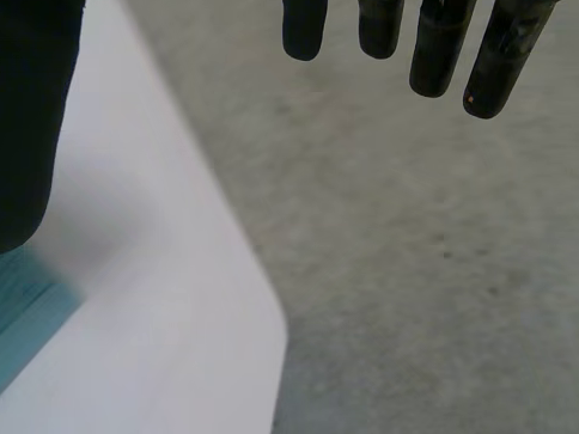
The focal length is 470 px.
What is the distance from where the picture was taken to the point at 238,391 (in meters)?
0.384

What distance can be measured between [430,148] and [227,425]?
0.351 m

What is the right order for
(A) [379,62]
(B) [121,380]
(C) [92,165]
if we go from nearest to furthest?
1. (B) [121,380]
2. (C) [92,165]
3. (A) [379,62]

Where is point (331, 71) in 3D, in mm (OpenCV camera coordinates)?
(45, -156, 506)

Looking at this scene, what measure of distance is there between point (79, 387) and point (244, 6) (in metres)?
0.409

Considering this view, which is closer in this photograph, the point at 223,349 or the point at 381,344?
the point at 223,349

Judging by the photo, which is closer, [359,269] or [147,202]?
[147,202]

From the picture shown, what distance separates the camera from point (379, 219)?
0.550 m

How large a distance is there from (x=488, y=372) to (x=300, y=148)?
14.60 inches

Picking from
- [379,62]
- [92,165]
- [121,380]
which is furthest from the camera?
[379,62]

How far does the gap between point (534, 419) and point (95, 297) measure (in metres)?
0.592

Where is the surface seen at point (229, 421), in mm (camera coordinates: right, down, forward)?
(-45, 152, 348)

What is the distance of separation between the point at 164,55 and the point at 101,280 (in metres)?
0.319

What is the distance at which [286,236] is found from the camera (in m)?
0.566

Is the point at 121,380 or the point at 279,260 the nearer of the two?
the point at 121,380

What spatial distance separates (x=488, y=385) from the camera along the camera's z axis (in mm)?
602

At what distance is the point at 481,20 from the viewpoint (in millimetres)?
475

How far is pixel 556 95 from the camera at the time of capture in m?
0.493

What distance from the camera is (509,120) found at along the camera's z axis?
50.4cm

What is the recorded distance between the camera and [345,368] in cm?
61.3

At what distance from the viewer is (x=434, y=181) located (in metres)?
0.531

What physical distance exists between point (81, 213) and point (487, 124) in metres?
0.416

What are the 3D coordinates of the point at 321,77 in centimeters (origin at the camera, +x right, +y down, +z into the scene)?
(3.4, -15.0, 50.8)
